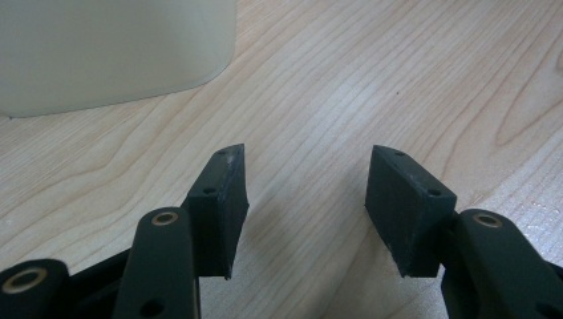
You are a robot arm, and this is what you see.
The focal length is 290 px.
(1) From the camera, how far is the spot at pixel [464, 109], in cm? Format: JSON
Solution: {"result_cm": 12.2}
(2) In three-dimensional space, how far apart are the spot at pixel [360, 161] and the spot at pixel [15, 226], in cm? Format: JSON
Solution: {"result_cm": 15.2}
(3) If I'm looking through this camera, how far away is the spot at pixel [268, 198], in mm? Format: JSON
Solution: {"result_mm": 116}
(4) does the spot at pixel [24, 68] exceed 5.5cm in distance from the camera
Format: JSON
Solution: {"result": true}
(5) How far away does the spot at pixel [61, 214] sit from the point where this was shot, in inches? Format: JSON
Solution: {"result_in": 4.9}
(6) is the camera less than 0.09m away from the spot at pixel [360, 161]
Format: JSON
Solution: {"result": false}
